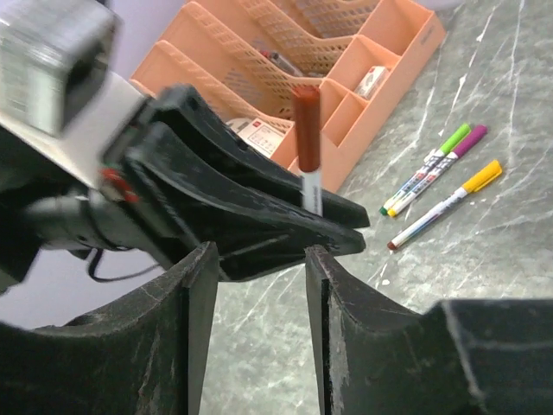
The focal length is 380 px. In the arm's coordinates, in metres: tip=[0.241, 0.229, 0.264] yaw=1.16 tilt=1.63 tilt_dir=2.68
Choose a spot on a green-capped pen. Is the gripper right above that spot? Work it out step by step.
Green-capped pen: pixel (439, 153)
Going straight down, the gripper lands at: (497, 406)
Gap right in the image ≈ 0.042 m (measured parallel to the ground, though from here the point appears left of the landing spot)
Gap up in the image ≈ 0.262 m
Image right, in the arm's axes = (cos(yaw), sin(yaw)) = (cos(1.16), sin(1.16)) = (0.399, 0.917)
Image up, in the arm's axes = (-sin(yaw), cos(yaw)) = (-0.917, 0.399)
Move = gap right · image right + gap up · image up = 0.042 · (0.399, 0.917) + 0.262 · (-0.917, 0.399) = (-0.223, 0.143) m
New position = tip + move = (0.241, 0.229) + (-0.223, 0.143) = (0.018, 0.372) m
Length of the move = √((-0.223)² + 0.143²) = 0.265 m
Lined up (within 0.02 m)? 0.265 ≥ 0.02, so no
